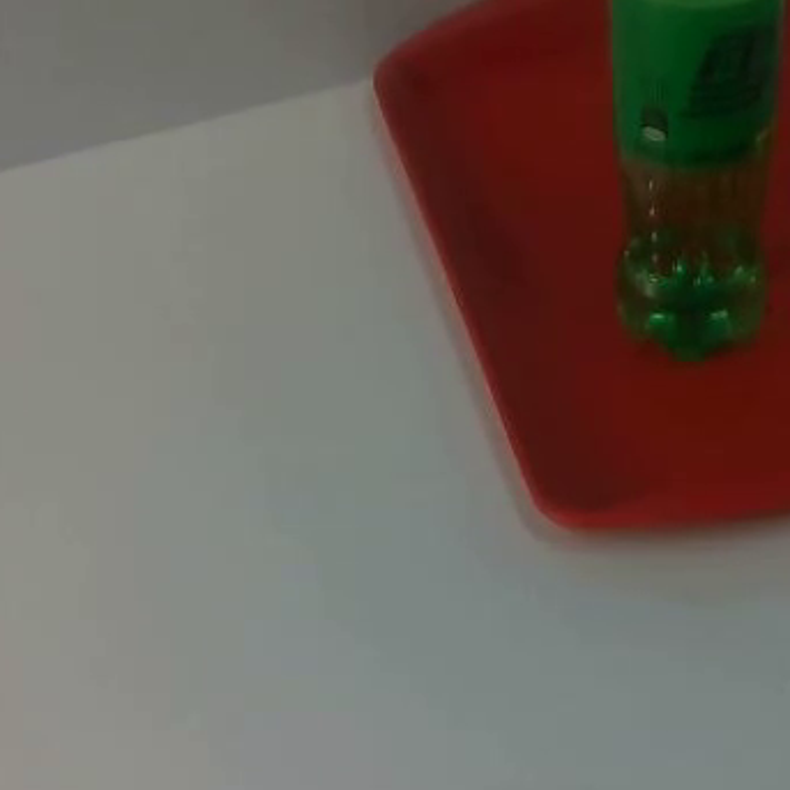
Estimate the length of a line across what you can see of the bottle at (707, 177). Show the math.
True size ≈ 5.4 cm
Endpoints: (623, 177), (765, 177)
Size in pixels = 765 - 623 = 142 px
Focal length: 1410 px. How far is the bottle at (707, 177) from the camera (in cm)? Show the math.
Depth = focal length · true size / size in pixels = 1410 · 5.4 / 142 = 53.6 cm
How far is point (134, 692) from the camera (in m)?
0.495
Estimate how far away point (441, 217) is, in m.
0.646
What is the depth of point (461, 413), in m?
0.577
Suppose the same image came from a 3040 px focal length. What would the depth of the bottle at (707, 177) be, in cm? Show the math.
Depth = focal length · true size / size in pixels = 3040 · 5.4 / 142 = 115.6 cm
